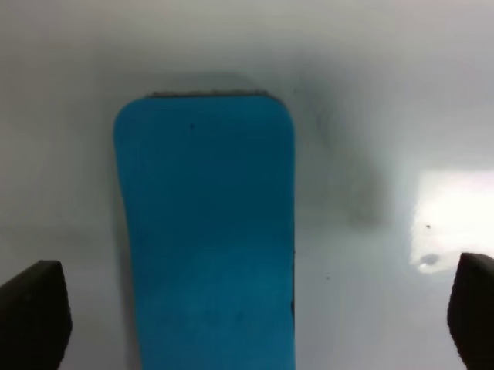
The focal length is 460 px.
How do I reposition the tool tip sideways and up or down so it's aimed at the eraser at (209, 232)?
0.6 inches to the left / 0.3 inches up
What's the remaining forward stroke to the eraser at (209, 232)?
1.0 inches
